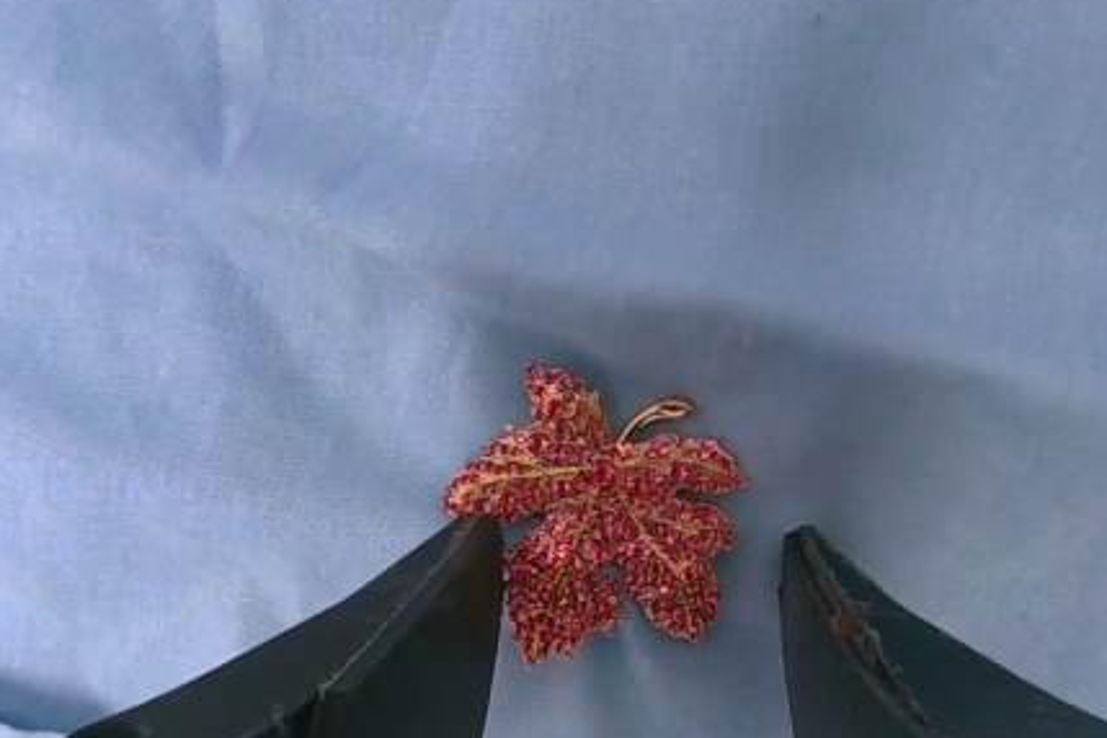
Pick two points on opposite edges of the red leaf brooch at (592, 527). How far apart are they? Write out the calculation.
Real span ≈ 4.0 cm
Endpoints: (448, 492), (716, 557)
Span in pixels = sqrt((716 - 448)^2 + (557 - 492)^2) = 276 px
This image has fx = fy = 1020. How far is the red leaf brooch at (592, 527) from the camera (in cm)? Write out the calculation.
Depth = focal length * real span / span in pixels = 1020 * 4.0 / 276 = 14.8 cm
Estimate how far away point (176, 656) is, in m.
0.164
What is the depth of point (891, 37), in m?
0.127
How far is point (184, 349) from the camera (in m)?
0.148
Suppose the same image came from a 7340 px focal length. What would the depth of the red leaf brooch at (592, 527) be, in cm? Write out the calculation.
Depth = focal length * real span / span in pixels = 7340 * 4.0 / 276 = 106.4 cm
